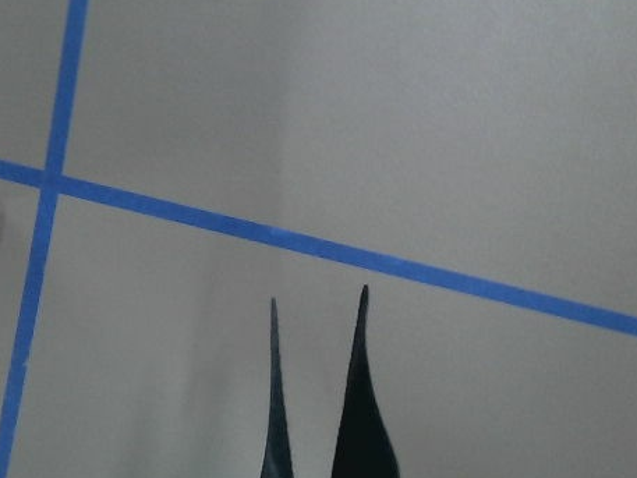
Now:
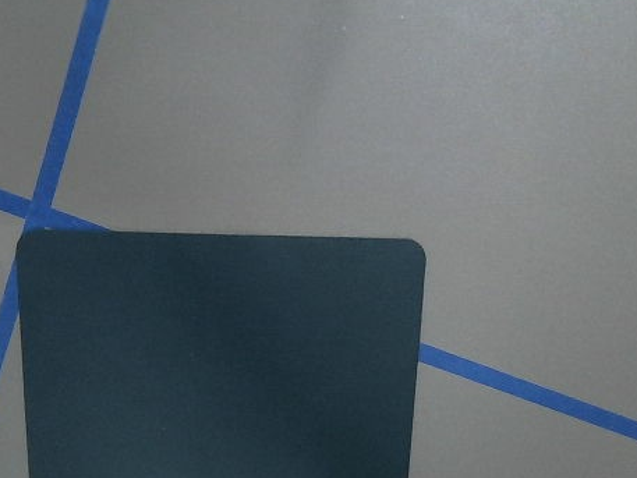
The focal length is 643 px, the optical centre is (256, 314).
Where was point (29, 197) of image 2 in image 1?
[42, 167]
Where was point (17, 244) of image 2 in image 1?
[35, 212]
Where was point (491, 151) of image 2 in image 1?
[471, 66]
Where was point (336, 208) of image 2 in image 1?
[327, 141]
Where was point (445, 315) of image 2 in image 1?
[448, 234]
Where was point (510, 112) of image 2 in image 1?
[485, 25]
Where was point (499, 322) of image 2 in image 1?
[504, 235]
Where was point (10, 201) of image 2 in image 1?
[25, 173]
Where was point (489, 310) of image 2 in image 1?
[492, 224]
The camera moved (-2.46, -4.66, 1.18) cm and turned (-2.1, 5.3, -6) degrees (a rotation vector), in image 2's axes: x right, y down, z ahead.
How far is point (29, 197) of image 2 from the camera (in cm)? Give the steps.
Match in image 1: (42, 167)
Lens distortion: small
With the camera's turn undone = (42, 167) rotated by (2.1, -5.3, 6) degrees = (-10, 110)
Disparity in y = 110 - 197 = -87 px
Pixels from centre = 110 - 314 = -204 px
Depth = (focal length × move down - pixels from centre × move ahead) / disparity = (643 × (-4.66) - (-204) × 1.18) / (-87) = (-2996.38 - (-240.72)) / (-87) = -2755.66 / (-87) = 31.7 cm
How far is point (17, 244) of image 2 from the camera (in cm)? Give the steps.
Match in image 1: (35, 212)
Lens distortion: small
With the camera's turn undone = (35, 212) rotated by (2.1, -5.3, 6) degrees = (-22, 157)
Disparity in y = 157 - 244 = -87 px
Pixels from centre = 157 - 314 = -157 px
Depth = (focal length × move down - pixels from centre × move ahead) / disparity = (643 × (-4.66) - (-157) × 1.18) / (-87) = (-2996.38 - (-185.26)) / (-87) = -2811.12 / (-87) = 32.3 cm
